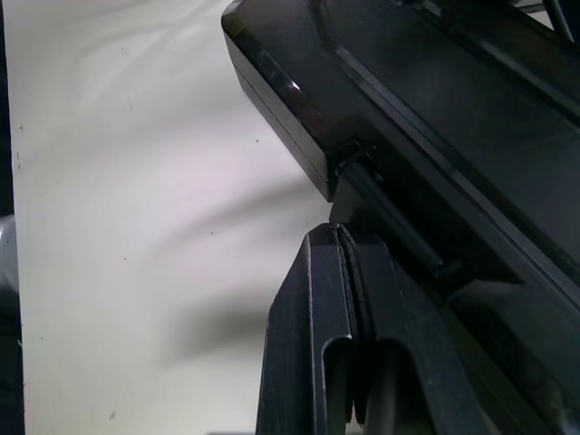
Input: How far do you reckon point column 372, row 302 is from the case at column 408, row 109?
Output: Best guess: 5.4 cm.
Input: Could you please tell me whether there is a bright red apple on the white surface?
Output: No
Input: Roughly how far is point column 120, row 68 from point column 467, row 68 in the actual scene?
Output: roughly 13.6 cm
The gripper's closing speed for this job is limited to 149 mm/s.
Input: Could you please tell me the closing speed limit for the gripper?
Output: 149 mm/s
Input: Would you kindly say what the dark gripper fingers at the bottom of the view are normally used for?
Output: Grasping and holding objects
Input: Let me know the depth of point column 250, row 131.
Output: 12.6 cm, roughly.
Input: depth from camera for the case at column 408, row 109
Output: Estimated at 9.2 cm.
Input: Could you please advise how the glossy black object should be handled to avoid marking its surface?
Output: Gently, without scraping it
